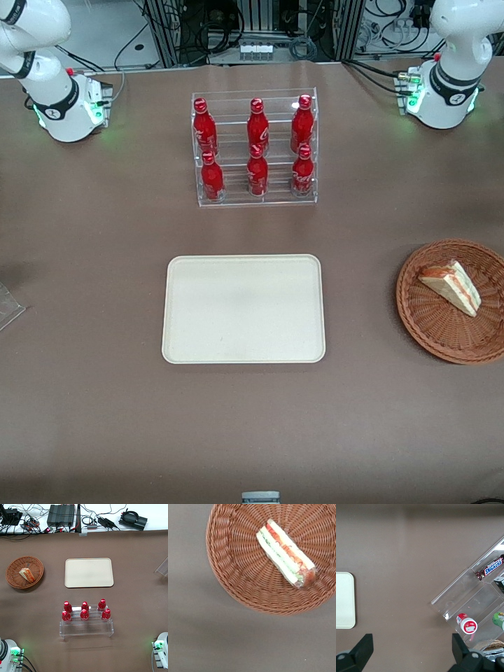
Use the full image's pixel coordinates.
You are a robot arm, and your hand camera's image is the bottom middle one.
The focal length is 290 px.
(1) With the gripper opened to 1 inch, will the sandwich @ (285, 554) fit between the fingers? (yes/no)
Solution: no
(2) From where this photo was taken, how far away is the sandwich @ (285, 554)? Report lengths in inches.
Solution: 20.4 inches
